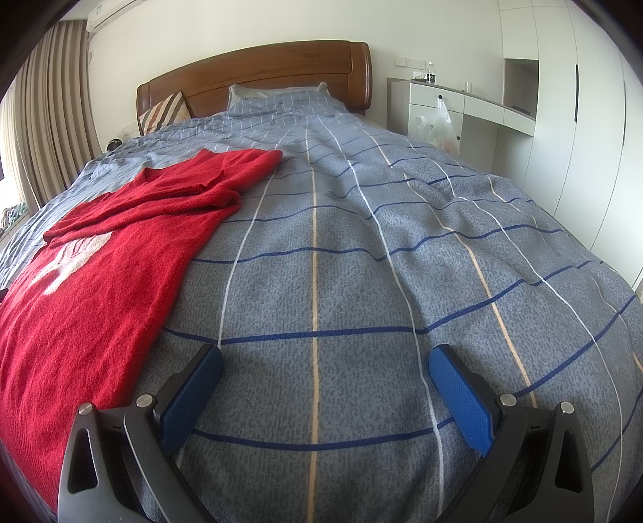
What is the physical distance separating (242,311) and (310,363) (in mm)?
40

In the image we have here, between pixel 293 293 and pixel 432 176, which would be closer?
pixel 293 293

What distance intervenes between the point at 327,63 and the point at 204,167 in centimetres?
159.0

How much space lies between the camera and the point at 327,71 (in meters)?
1.241

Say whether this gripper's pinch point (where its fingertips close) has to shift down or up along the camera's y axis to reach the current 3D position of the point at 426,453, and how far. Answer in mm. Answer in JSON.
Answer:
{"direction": "down", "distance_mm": 22}

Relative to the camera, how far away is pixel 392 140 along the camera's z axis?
293mm

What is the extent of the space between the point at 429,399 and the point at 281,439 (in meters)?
0.053

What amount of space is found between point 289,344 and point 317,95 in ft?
5.063

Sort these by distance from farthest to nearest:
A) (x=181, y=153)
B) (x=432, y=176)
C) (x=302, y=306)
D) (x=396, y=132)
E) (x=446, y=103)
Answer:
(x=396, y=132), (x=446, y=103), (x=181, y=153), (x=432, y=176), (x=302, y=306)

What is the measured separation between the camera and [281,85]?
1.264 m

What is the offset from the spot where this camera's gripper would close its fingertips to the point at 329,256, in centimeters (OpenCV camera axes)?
(0.1, -4.7, 0.5)

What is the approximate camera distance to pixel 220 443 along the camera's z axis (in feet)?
0.204

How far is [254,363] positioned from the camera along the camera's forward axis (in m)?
0.086

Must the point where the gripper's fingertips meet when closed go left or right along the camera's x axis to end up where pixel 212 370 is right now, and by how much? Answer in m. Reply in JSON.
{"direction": "left", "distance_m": 0.042}

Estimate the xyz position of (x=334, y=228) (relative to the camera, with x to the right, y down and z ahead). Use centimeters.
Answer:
(0.6, -3.0, 15.5)

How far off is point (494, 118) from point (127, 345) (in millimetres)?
2025

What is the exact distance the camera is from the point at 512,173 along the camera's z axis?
5.194ft

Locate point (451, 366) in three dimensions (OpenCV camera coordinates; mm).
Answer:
(44, 31, 73)

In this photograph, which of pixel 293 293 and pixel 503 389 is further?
pixel 293 293

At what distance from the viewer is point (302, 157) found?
0.296m

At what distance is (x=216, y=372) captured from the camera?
3.21 inches

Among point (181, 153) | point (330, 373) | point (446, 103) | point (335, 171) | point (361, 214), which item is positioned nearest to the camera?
point (330, 373)

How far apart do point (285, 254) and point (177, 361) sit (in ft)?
0.258

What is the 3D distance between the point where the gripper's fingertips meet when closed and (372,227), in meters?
0.082

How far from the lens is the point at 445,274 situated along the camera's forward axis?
0.120 meters

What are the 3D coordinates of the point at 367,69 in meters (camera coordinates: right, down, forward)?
(0.295, -1.417, 1.236)

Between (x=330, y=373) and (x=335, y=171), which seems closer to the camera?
(x=330, y=373)
